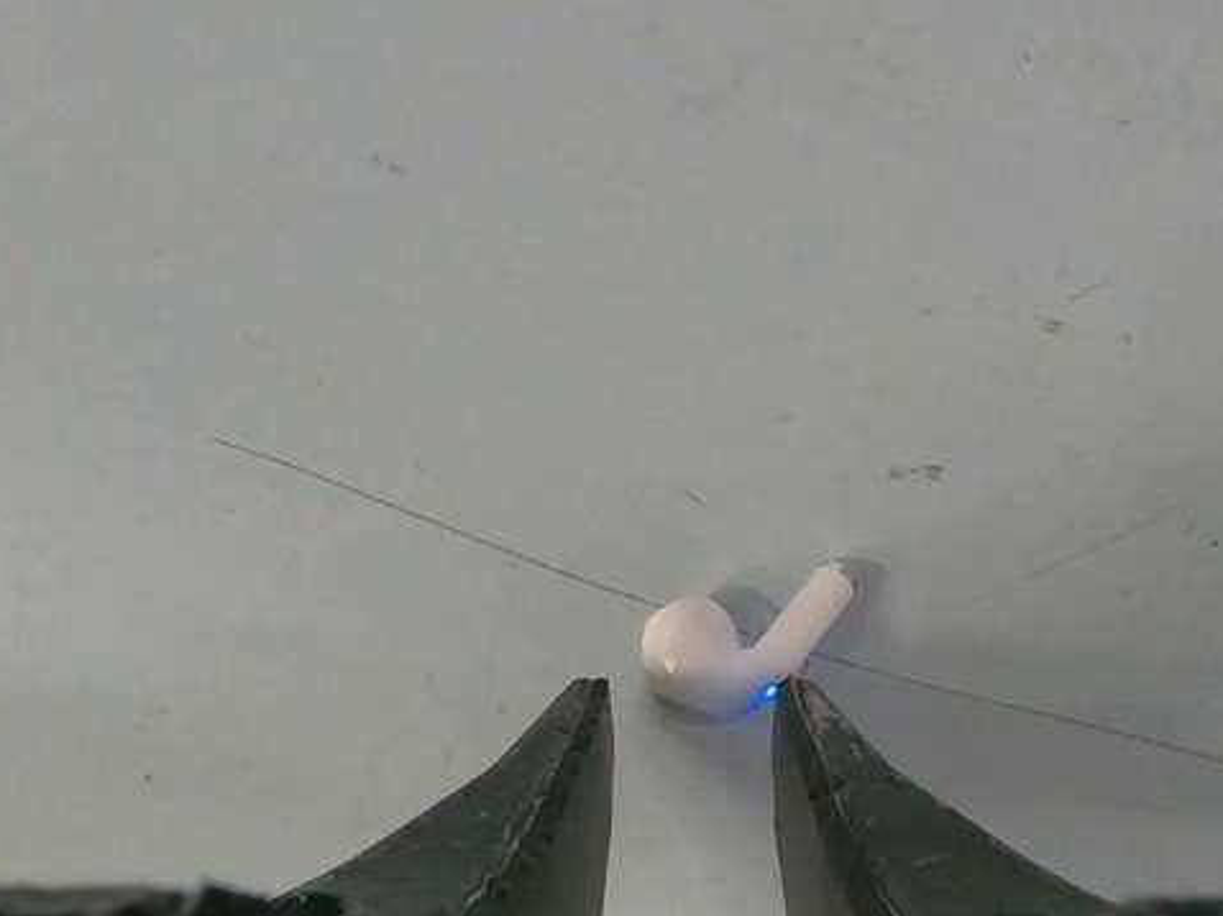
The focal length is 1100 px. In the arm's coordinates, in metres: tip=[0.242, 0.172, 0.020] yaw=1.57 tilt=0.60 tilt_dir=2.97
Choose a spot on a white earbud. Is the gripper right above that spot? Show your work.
White earbud: at (712, 674)
Where the gripper would land: (684, 679)
Gap right in the picture ≈ 0.004 m
Gap up in the picture ≈ 0.000 m
Picture right, in the arm's axes = (cos(yaw), sin(yaw)) = (cos(1.57), sin(1.57)) = (0.001, 1.000)
Picture up, in the arm's axes = (-sin(yaw), cos(yaw)) = (-1.000, 0.001)
Move = gap right × picture right + gap up × picture up = 0.004 × (0.001, 1.000) + 0.000 × (-1.000, 0.001) = (0.000, 0.004) m
Target = tip + move = (0.242, 0.172) + (0.000, 0.004) = (0.242, 0.176) m
Length of the move = √(0.000² + 0.004²) = 0.004 m
Lined up (within 0.02 m)? 0.004 < 0.02, so yes
